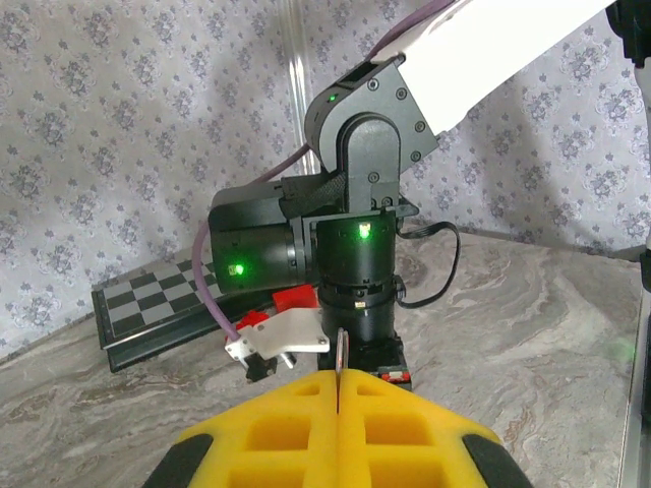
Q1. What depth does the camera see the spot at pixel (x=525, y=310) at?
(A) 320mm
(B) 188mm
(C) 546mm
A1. (C)

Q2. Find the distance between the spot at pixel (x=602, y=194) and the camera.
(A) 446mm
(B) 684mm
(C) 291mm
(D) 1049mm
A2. (B)

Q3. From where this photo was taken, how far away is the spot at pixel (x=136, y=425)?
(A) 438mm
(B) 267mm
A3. (A)

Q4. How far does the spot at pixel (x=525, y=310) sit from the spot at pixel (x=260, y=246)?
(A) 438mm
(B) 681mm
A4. (A)

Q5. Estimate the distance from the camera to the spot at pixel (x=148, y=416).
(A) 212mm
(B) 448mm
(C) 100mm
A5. (B)

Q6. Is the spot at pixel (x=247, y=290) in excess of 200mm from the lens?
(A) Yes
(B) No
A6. (A)

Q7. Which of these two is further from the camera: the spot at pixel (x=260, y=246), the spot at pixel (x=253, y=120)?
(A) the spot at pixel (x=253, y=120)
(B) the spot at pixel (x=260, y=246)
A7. (A)

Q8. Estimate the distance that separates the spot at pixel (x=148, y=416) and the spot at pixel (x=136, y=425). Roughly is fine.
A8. 14mm

